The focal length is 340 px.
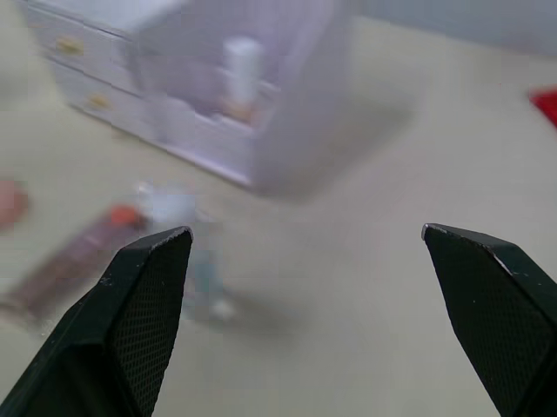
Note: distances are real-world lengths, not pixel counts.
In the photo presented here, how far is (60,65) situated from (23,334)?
26.8 centimetres

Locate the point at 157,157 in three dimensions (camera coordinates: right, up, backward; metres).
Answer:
(-0.123, 0.047, -0.349)

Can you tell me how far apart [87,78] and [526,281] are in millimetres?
386

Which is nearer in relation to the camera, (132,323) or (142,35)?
(132,323)

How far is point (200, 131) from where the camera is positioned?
30.8 cm

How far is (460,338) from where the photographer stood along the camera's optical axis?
8.3 cm

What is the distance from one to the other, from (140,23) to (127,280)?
272mm

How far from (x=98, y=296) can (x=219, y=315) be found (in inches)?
7.16

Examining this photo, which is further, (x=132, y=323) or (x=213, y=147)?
(x=213, y=147)

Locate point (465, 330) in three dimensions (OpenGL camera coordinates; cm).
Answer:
(4.5, -3.0, -8.1)

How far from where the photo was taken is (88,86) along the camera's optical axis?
13.66 inches

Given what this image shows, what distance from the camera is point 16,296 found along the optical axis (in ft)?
0.785

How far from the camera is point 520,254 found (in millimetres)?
71

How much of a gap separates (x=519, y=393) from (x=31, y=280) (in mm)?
291

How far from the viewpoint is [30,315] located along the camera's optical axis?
230 mm

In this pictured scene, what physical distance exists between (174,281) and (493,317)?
0.072 meters

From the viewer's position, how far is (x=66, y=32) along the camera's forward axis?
307 millimetres

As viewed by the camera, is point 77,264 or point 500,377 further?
point 77,264

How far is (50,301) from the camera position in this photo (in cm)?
23.5

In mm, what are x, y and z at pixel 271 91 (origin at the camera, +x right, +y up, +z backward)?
(-6, 88, -270)

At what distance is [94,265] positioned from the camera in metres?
0.252
